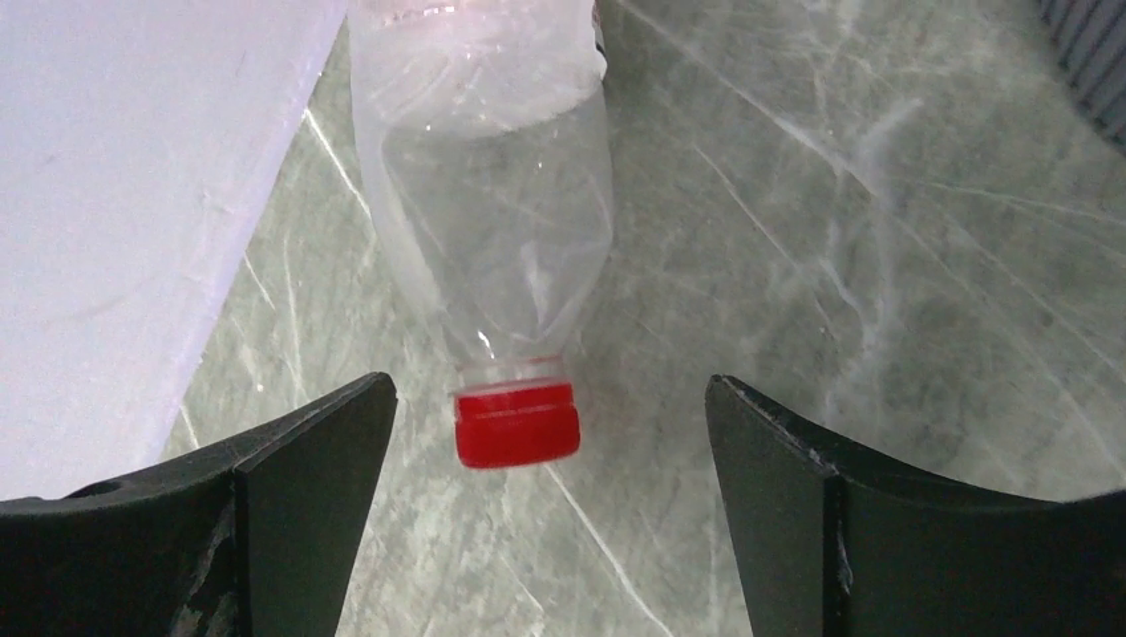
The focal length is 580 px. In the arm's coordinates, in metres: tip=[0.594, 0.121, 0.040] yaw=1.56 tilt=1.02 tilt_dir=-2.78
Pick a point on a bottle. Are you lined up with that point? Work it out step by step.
Bottle: at (478, 106)
Spot straight below the gripper: (551, 388)
Gap right in the image ≈ -0.010 m
Gap up in the image ≈ 0.070 m
Image right, in the arm's axes = (cos(yaw), sin(yaw)) = (cos(1.56), sin(1.56)) = (0.011, 1.000)
Image up, in the arm's axes = (-sin(yaw), cos(yaw)) = (-1.000, 0.011)
Move = gap right × image right + gap up × image up = -0.010 × (0.011, 1.000) + 0.070 × (-1.000, 0.011) = (-0.070, -0.009) m
Target = tip + move = (0.594, 0.121) + (-0.070, -0.009) = (0.524, 0.112) m
Distance to move = √((-0.070)² + (-0.009)²) = 0.071 m
Lined up (within 0.02 m)? 0.071 ≥ 0.02, so no
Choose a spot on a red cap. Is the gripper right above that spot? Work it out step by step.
Red cap: at (518, 424)
Spot straight below the gripper: (551, 388)
Gap right in the image ≈ 0.001 m
Gap up in the image ≈ -0.008 m
Image right, in the arm's axes = (cos(yaw), sin(yaw)) = (cos(1.56), sin(1.56)) = (0.011, 1.000)
Image up, in the arm's axes = (-sin(yaw), cos(yaw)) = (-1.000, 0.011)
Move = gap right × image right + gap up × image up = 0.001 × (0.011, 1.000) + (-0.008) × (-1.000, 0.011) = (0.008, 0.001) m
Target = tip + move = (0.594, 0.121) + (0.008, 0.001) = (0.602, 0.122) m
Distance to move = √(0.008² + 0.001²) = 0.008 m
Lined up (within 0.02 m)? 0.008 < 0.02, so yes
